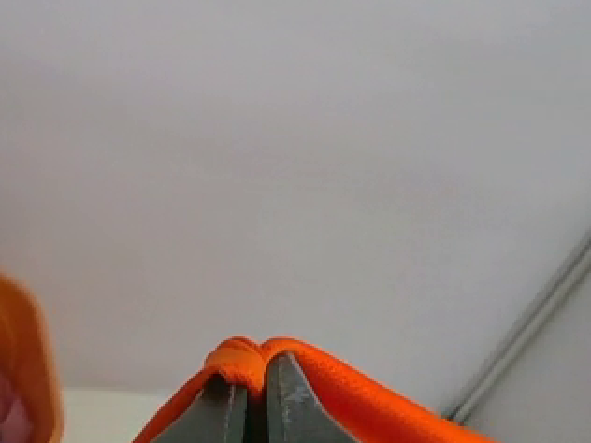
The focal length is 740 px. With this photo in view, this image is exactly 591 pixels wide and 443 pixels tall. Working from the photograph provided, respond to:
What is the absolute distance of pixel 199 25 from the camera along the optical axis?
2.268 feet

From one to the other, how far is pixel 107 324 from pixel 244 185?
0.783 ft

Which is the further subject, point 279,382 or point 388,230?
point 388,230

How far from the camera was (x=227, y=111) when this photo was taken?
2.475 ft

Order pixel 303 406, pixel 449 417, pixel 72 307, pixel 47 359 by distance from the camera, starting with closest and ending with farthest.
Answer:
pixel 303 406 → pixel 47 359 → pixel 72 307 → pixel 449 417

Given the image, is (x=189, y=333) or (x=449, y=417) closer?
(x=189, y=333)

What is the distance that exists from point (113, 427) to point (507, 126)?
601 millimetres

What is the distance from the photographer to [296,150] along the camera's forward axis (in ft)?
2.665

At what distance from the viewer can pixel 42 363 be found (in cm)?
70.1

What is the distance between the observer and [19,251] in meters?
0.768

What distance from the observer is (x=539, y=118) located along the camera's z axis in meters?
0.907

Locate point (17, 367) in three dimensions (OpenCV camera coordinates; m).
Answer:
(-0.291, 0.152, 0.746)

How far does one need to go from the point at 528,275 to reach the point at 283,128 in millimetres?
497

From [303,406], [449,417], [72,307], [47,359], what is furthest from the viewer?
[449,417]

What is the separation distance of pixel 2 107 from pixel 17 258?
0.178 meters

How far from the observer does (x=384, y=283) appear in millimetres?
987

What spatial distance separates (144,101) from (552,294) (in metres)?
0.706

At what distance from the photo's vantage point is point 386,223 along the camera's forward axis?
923 millimetres

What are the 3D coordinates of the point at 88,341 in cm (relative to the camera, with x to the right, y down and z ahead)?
(-25.1, 14.5, 87.2)

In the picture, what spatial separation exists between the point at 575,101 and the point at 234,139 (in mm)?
427

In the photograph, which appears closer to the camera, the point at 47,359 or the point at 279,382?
the point at 279,382

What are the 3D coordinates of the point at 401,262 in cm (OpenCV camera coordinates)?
(13.9, 5.5, 97.5)

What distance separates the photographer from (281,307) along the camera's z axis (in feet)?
3.119
